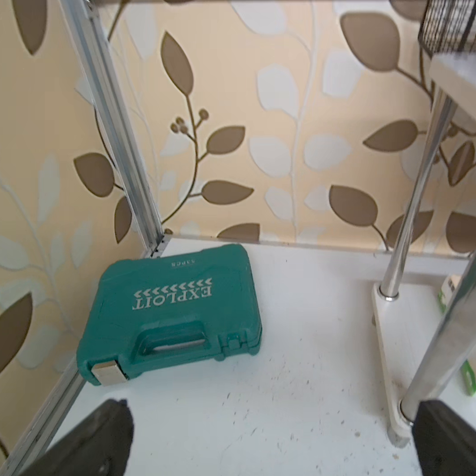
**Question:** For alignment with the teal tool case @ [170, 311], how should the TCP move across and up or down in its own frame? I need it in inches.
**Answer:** left: 5.8 inches and down: 7.4 inches

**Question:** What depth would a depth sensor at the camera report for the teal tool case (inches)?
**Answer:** 17.1 inches

